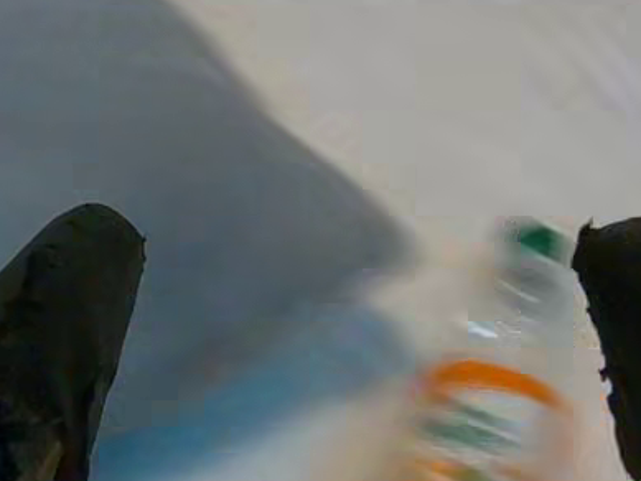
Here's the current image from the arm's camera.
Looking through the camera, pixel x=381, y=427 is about 284 millimetres away.
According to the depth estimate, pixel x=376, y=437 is 281 millimetres from the camera.
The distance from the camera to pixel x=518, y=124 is 436 millimetres.
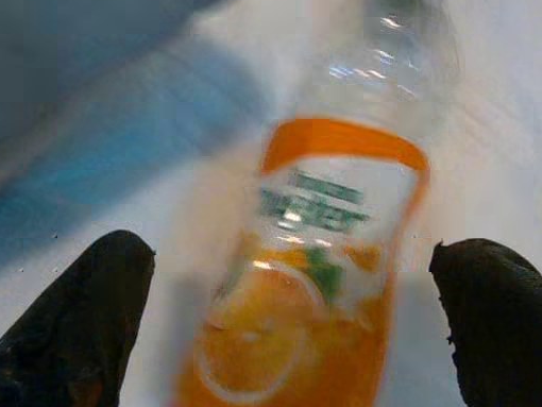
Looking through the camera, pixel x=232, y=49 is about 190 millimetres away.
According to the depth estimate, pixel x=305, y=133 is 139 millimetres from the camera.
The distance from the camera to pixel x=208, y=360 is 121 millimetres.
